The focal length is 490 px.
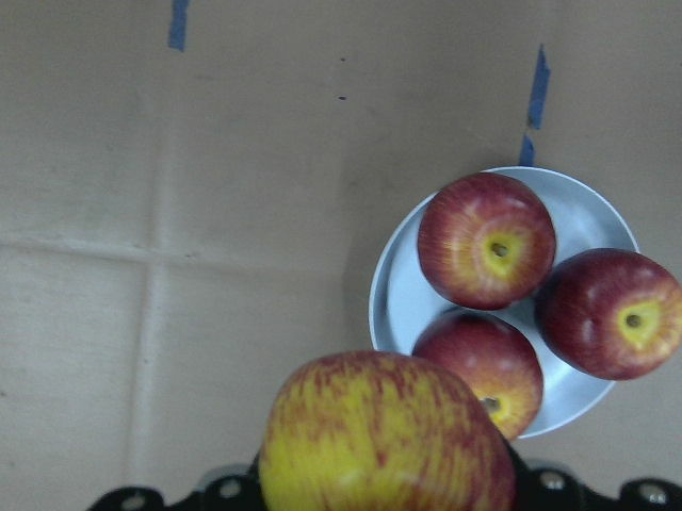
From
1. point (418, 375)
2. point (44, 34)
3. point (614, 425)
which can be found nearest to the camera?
point (418, 375)

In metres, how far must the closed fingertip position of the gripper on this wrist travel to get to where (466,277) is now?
0.122

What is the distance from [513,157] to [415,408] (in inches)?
9.88

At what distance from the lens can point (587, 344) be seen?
275mm

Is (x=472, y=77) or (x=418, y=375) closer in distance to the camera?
(x=418, y=375)

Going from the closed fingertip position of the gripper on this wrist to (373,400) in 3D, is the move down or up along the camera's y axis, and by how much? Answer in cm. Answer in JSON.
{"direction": "up", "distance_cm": 2.6}

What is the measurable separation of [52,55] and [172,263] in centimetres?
14.7

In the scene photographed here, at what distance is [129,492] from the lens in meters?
0.107

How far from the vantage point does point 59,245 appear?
1.048 ft

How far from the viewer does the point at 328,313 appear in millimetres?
333

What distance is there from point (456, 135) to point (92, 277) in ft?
0.840

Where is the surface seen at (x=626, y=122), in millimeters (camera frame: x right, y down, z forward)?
(184, -85, 324)

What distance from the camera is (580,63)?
31.7 centimetres

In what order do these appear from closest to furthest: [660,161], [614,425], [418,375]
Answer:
[418,375], [660,161], [614,425]

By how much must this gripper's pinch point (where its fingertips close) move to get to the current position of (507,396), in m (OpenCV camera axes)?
(0.077, 0.020, 0.111)

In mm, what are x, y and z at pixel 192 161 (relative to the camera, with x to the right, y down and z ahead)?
(-99, -58, 316)

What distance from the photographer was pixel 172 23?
304 mm

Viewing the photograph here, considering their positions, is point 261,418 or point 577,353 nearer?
point 577,353

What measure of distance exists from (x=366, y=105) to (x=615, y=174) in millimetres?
172

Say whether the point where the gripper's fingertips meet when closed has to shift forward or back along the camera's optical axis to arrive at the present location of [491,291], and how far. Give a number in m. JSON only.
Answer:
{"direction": "forward", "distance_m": 0.103}

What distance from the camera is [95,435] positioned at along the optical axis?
0.338 metres

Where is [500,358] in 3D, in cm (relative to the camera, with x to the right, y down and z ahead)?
(8.5, 5.9, 27.3)

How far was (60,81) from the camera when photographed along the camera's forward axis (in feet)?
1.003

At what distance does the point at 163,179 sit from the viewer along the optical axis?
0.317 meters

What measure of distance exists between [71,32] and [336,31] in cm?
16.3

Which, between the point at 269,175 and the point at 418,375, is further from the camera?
the point at 269,175
